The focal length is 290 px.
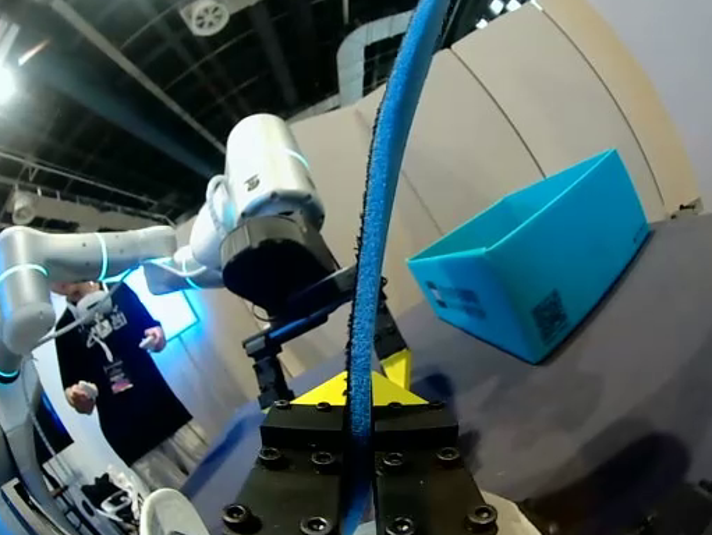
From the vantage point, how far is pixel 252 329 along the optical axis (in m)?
1.950

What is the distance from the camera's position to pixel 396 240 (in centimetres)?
172.7

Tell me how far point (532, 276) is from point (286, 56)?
4.978m

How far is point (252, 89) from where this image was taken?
161.34 inches

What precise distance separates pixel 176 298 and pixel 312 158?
1.341 metres

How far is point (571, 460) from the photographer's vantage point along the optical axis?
12.9cm

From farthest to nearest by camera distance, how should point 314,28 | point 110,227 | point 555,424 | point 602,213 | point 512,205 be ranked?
point 110,227, point 314,28, point 512,205, point 602,213, point 555,424

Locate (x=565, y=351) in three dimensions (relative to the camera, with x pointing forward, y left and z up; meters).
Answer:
(0.245, -0.221, -0.090)

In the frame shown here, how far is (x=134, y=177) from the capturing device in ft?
13.485

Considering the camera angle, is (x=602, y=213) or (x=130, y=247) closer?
(x=602, y=213)

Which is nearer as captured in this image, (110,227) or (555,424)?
(555,424)

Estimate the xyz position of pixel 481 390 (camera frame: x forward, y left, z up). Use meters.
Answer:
(0.289, -0.141, -0.139)

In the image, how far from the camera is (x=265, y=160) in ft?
0.949

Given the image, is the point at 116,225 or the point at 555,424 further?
the point at 116,225

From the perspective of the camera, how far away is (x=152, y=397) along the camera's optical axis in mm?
795

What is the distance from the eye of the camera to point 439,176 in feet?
5.779

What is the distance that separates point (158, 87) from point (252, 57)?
148.9 centimetres

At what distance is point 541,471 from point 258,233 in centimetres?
26.5

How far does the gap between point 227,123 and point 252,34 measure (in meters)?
1.921

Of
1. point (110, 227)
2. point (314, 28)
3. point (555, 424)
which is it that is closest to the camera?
point (555, 424)

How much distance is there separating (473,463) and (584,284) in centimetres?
23.0

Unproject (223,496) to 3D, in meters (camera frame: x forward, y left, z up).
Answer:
(0.316, 0.206, -0.354)

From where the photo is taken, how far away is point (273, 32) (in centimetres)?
310.5
